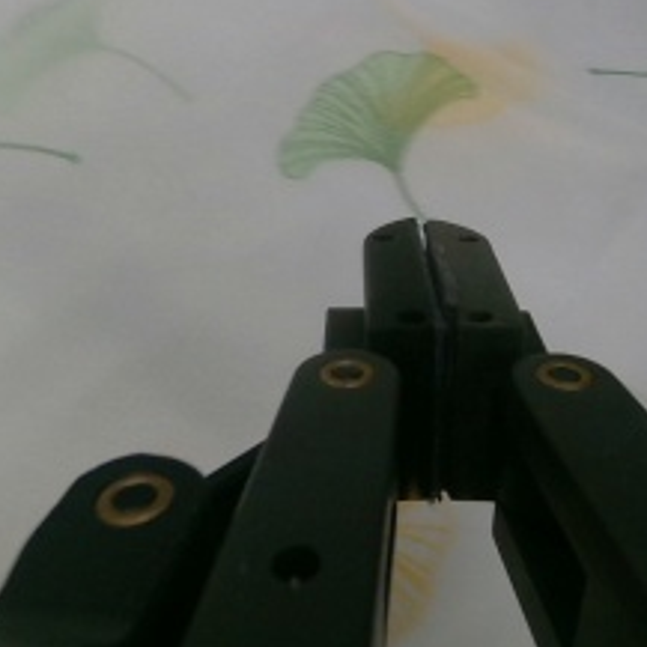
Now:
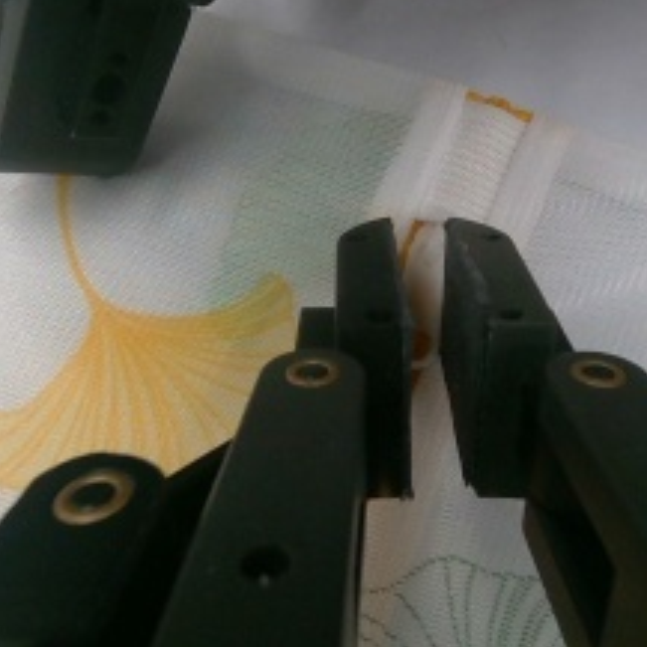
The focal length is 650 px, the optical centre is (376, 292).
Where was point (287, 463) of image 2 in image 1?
on the gripper
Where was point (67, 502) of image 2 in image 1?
on the gripper
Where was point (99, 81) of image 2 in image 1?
out of view
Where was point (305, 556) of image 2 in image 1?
on the gripper
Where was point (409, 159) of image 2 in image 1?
out of view
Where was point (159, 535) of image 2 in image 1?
on the gripper
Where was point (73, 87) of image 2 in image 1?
out of view
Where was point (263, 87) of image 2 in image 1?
out of view
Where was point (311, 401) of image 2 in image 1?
on the gripper
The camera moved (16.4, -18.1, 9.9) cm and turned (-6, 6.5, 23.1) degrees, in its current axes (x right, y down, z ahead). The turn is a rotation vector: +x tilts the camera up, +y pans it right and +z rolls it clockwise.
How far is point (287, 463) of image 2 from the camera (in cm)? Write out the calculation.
Match in image 1: it moves with the camera, so can't triangulate
Depth ~ 5.4 cm
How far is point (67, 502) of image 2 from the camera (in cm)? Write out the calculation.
Match in image 1: it moves with the camera, so can't triangulate
Depth ~ 5.4 cm
